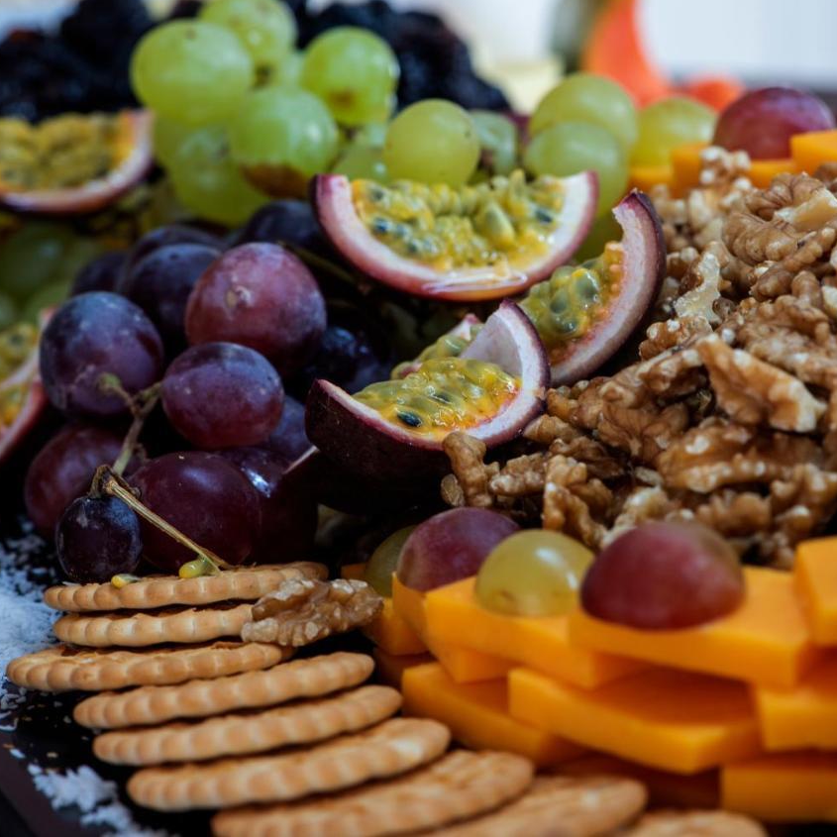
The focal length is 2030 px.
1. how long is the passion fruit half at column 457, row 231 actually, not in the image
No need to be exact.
Around 54 millimetres.
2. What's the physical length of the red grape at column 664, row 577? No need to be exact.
Around 23 millimetres.
